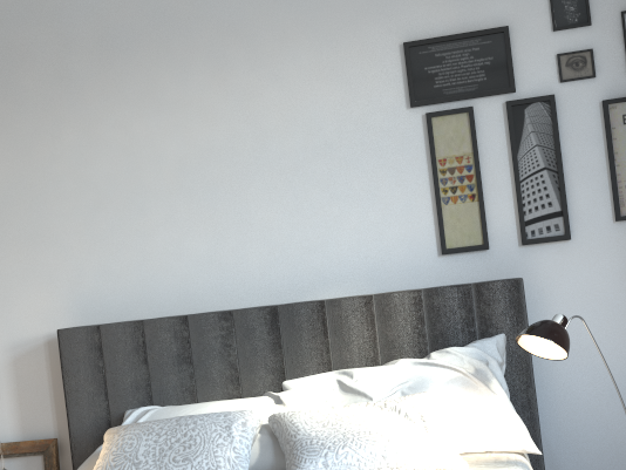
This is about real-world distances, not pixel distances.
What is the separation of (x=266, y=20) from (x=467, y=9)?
2.36 feet

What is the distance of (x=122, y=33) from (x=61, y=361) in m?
1.25

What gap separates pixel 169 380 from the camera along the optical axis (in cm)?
369

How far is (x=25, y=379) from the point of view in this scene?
396cm

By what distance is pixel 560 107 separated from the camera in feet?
12.0

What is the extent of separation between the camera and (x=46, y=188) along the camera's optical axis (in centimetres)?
397

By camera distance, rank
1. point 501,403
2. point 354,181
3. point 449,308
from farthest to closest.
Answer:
point 354,181
point 449,308
point 501,403

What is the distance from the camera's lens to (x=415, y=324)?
3546 mm

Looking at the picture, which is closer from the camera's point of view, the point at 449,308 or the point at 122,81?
the point at 449,308

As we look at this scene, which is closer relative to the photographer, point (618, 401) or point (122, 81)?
point (618, 401)

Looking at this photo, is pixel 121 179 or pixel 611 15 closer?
pixel 611 15

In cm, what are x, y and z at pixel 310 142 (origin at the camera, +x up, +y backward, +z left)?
(33, -379, 1)

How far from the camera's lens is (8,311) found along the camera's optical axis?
13.1 ft

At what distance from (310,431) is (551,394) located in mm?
1048

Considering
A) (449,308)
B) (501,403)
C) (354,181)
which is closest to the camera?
(501,403)

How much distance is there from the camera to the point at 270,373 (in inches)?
143

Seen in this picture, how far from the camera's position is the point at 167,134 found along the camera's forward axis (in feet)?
12.8

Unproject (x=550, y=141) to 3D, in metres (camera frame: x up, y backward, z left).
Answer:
(0.32, -3.64, -0.82)

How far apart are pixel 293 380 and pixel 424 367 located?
19.5 inches

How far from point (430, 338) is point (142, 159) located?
1272mm

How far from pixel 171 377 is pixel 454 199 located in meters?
1.19

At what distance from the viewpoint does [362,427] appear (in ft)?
9.80

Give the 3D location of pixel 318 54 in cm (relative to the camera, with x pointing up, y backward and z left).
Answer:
(65, -380, -2)
